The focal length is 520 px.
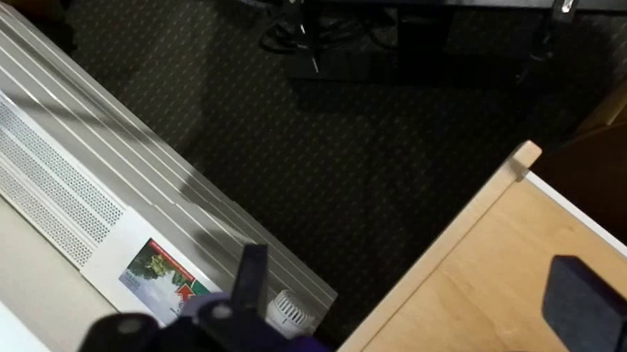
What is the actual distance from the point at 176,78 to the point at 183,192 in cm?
53.6

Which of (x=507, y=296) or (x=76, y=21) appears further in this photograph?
(x=76, y=21)

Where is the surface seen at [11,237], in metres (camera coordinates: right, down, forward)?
(-0.387, 0.079, 0.661)

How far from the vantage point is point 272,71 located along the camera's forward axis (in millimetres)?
1319

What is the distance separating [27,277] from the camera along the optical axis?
0.611m

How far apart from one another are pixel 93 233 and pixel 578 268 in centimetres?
69.3

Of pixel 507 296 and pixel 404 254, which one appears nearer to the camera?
pixel 507 296

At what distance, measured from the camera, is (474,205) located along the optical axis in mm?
531

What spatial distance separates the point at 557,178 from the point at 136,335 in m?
0.956

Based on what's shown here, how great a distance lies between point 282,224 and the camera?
1.303 meters

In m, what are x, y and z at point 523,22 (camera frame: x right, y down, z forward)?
(0.485, -0.355, 1.212)

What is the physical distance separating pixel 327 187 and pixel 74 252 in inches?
26.59

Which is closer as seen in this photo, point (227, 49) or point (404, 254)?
point (404, 254)

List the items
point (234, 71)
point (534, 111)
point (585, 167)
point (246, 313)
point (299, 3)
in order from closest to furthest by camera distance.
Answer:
point (246, 313)
point (299, 3)
point (585, 167)
point (534, 111)
point (234, 71)

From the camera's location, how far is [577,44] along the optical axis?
119.1cm

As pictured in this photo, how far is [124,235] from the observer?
710 mm

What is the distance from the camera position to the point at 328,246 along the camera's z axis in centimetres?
127.6

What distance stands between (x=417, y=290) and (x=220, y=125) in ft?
2.998

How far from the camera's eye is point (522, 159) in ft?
1.661

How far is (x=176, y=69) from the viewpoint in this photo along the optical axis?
1368mm

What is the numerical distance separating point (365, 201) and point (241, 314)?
45.62 inches

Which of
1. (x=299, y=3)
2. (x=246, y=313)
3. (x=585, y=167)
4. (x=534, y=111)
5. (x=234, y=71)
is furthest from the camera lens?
(x=234, y=71)

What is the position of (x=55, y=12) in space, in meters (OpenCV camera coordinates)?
(-0.676, -0.425, 1.385)
